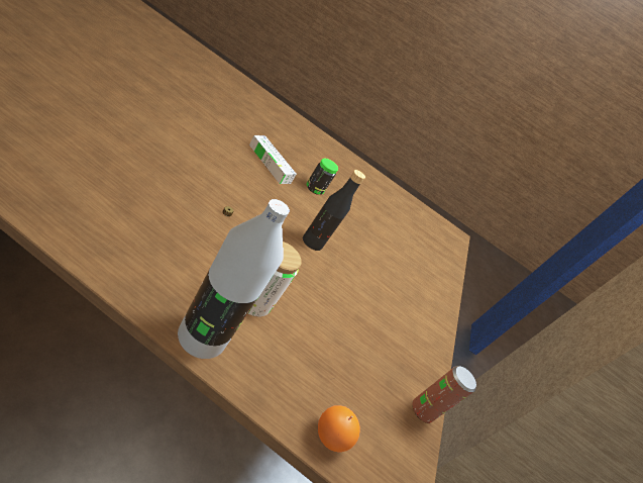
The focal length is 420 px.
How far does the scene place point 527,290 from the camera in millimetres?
2235

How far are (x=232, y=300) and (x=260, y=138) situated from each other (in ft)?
2.567

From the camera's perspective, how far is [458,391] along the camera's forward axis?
31.25 inches

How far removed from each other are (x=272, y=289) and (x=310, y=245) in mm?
317

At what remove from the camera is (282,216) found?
0.562 m

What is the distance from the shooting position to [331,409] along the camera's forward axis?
2.315 ft

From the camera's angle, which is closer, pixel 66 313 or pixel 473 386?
pixel 473 386

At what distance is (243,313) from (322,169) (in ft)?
2.250

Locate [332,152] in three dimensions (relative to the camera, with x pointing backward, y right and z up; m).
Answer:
(-1.587, 0.040, 0.338)

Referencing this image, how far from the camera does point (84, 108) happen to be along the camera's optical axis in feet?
3.339

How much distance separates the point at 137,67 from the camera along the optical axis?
4.272 ft

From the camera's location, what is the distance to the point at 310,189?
50.51 inches

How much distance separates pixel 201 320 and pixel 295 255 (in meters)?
0.215

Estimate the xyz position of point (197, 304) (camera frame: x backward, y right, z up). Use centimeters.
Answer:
(-65.6, -19.5, -9.8)

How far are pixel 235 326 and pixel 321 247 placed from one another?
45.1cm

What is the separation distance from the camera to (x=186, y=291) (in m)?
0.787

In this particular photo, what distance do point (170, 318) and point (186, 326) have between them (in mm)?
60

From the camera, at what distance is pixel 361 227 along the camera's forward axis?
129.0 centimetres

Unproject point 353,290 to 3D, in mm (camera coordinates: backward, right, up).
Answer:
(-1049, 78, -120)
